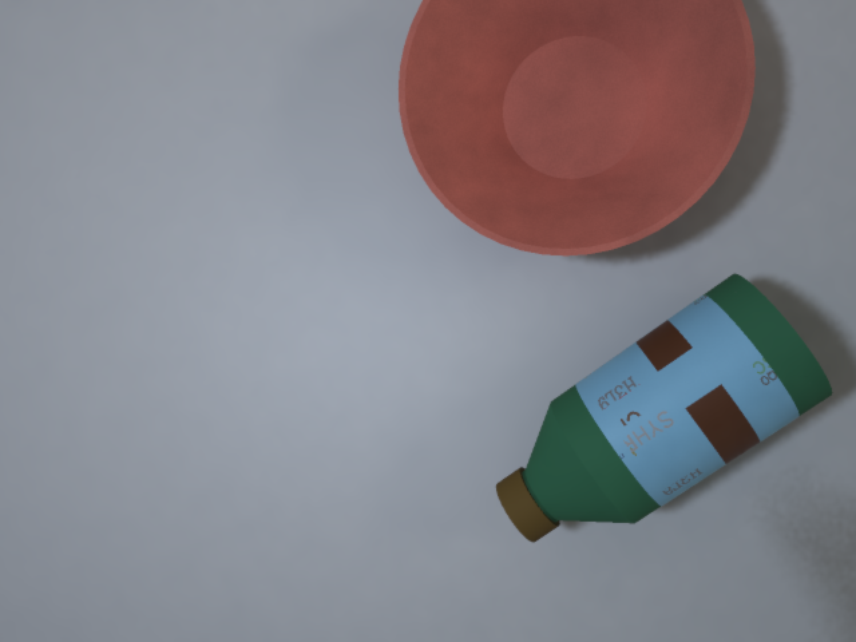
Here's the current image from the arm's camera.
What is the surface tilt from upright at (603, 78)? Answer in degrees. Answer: 90 deg
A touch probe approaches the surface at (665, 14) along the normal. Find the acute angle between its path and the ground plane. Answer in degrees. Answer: 43 deg
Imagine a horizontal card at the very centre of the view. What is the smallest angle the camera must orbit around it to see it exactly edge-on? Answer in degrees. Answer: 75 deg
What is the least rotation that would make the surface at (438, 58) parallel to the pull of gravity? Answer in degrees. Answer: 43 deg
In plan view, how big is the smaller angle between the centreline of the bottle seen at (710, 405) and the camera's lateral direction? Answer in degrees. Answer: 36 deg
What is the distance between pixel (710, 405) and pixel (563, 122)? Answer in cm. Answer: 15.3 centimetres
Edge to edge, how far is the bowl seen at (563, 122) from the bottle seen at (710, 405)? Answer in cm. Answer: 3.3 centimetres
